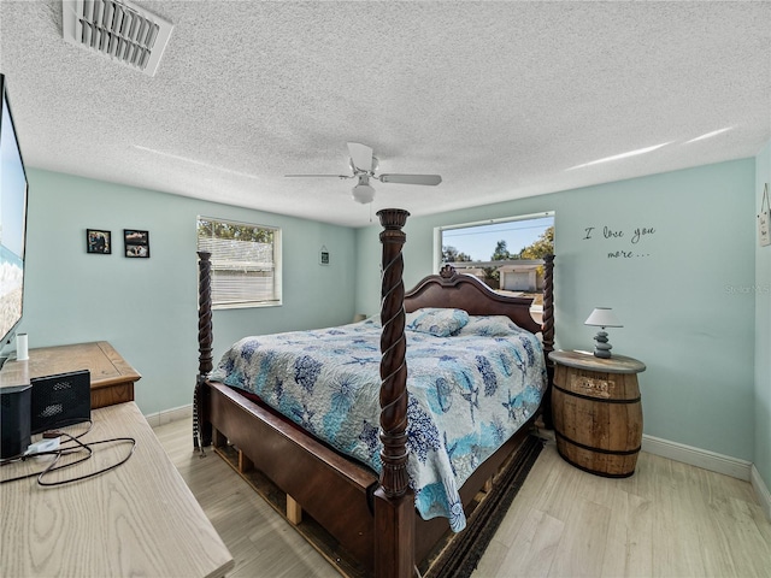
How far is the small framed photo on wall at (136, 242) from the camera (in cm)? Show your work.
Opposite edges: (136, 229), (136, 258)
Physical span ~ 27.3 cm
Apparent span = 258 - 229 = 29 px
Focal length ~ 310 px
Distance from the camera = focal length * physical span / apparent span = 310 * 27.3 / 29 = 291.8 cm
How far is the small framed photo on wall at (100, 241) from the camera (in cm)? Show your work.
Opposite edges: (98, 229), (98, 254)
Physical span ~ 22.2 cm
Apparent span = 254 - 229 = 25 px
Distance from the camera = focal length * physical span / apparent span = 310 * 22.2 / 25 = 275.3 cm
